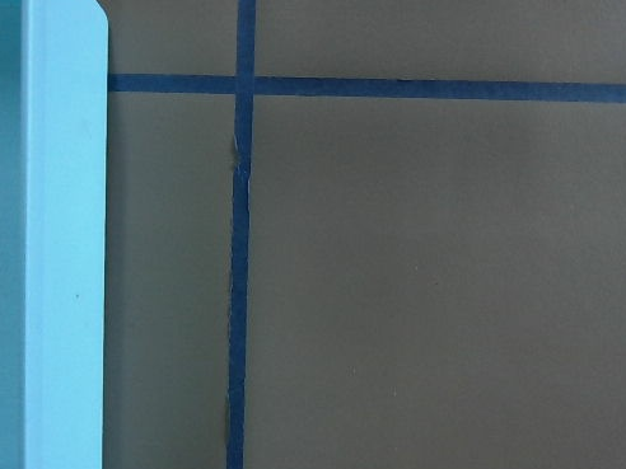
### Estimate how far the point at (465, 376) lies from the point at (155, 226) in the physical scene. Give it in millimeters. Leave out the unit.
199

### Which of the point at (60, 233) or the point at (297, 184) is the shorter distance from the camera?
point at (60, 233)

### What depth would a depth sensor at the camera report for the point at (384, 322)? Give it in millimeters. Leave out the unit.
338

### Quick one: depth of the point at (596, 18)? Give it in millimeters. Leave out the unit.
329

### distance camera the point at (155, 226)
Give it in millimeters. Leave out the unit.
340

### Quick one: depth of the point at (4, 369)? Give it in millimeters. Leave out the unit.
343

